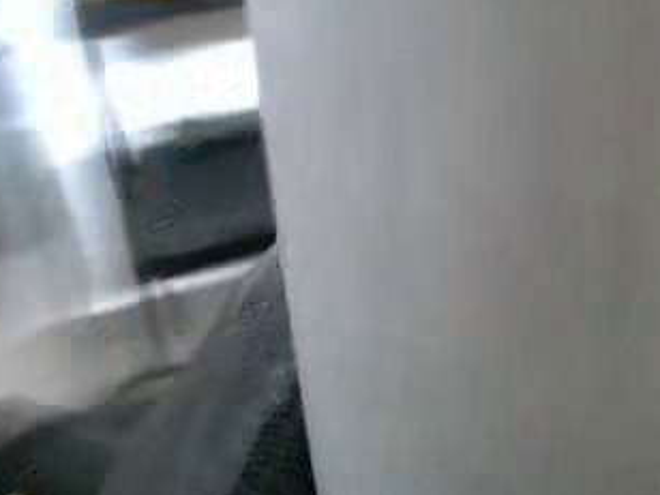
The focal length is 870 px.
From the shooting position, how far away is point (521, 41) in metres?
0.048

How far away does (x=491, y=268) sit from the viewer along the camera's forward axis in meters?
0.053

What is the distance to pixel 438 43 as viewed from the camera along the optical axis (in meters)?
0.050

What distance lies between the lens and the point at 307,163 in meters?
0.057

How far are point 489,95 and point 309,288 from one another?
0.018 meters

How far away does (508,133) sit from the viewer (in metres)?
0.050

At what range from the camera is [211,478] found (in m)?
0.060

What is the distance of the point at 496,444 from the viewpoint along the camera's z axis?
54 mm

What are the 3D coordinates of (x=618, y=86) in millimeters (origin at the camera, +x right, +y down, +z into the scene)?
(16, -9, 48)

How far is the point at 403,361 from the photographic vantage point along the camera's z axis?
0.055m

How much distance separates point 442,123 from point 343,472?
2.5cm

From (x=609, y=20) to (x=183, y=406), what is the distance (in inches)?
1.60

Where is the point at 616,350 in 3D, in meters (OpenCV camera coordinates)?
(0.017, 0.006, 0.052)

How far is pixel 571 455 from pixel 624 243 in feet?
0.044

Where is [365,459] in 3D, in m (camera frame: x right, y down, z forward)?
(0.003, 0.014, 0.059)

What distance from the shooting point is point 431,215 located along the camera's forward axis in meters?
0.053
